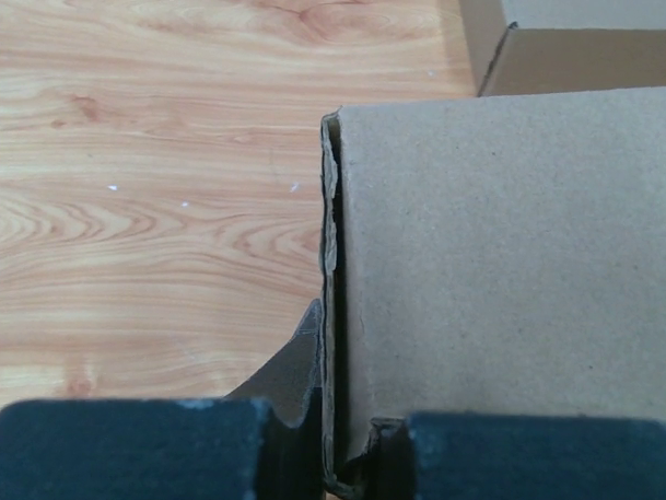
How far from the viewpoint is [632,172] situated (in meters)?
0.08

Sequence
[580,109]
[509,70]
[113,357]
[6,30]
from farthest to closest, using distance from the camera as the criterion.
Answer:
[6,30] → [509,70] → [113,357] → [580,109]

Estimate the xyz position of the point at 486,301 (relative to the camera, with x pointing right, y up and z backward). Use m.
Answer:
(0.022, -0.007, -0.068)

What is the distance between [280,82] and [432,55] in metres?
0.11

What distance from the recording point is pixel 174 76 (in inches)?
12.37

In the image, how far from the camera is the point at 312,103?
1.009 ft

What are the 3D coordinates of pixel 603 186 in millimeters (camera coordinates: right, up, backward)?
(45, 10, -77)

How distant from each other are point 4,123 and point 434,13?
0.30 meters

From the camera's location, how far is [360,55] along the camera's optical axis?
12.74 inches

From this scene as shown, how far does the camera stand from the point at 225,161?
289 millimetres

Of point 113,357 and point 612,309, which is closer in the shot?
point 612,309

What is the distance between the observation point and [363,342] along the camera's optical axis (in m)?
0.07

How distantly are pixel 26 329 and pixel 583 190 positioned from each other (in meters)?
0.27

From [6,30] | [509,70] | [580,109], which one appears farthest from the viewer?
[6,30]

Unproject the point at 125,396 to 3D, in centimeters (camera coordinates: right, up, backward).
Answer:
(-10.3, -7.3, -23.6)

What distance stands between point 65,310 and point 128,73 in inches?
6.32

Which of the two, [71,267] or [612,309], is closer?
[612,309]

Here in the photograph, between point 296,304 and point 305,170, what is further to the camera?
point 305,170

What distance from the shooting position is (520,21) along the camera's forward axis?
255 millimetres

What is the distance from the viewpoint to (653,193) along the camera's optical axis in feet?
0.25

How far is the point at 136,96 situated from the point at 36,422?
12.39 inches

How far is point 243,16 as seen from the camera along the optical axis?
336mm

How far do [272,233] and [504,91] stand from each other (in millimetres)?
169
